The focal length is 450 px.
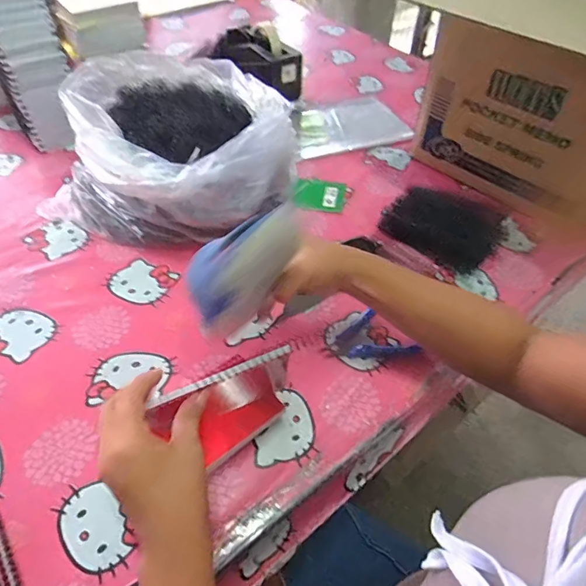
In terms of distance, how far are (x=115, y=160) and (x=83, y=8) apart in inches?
21.84

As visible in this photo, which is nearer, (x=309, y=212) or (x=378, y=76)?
(x=309, y=212)

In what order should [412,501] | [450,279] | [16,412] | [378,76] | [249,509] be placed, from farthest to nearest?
1. [412,501]
2. [378,76]
3. [450,279]
4. [16,412]
5. [249,509]

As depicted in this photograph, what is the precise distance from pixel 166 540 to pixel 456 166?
680mm

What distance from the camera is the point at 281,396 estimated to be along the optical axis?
0.491 metres

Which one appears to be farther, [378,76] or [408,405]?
[378,76]

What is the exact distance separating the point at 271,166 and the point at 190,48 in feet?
2.298

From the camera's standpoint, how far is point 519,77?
605mm

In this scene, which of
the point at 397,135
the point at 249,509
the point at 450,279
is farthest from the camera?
the point at 397,135

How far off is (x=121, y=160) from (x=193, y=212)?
10.2 cm

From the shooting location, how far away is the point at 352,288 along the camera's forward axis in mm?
437

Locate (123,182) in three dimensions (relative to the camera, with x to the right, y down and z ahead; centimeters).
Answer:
(-20.3, -13.2, 53.8)

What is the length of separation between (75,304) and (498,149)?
2.088ft

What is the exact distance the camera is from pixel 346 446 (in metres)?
0.453

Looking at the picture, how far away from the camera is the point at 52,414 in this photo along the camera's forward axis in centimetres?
46.9

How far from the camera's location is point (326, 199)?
0.713 m

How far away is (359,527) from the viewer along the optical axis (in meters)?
0.566

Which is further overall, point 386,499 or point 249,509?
point 386,499

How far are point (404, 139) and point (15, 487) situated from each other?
780 mm

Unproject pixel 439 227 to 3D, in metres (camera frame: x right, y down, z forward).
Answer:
(0.215, -0.096, 0.658)

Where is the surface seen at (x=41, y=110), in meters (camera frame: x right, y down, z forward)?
(-0.406, -0.295, 0.727)

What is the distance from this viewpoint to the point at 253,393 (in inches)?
17.53

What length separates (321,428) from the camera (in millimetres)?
467
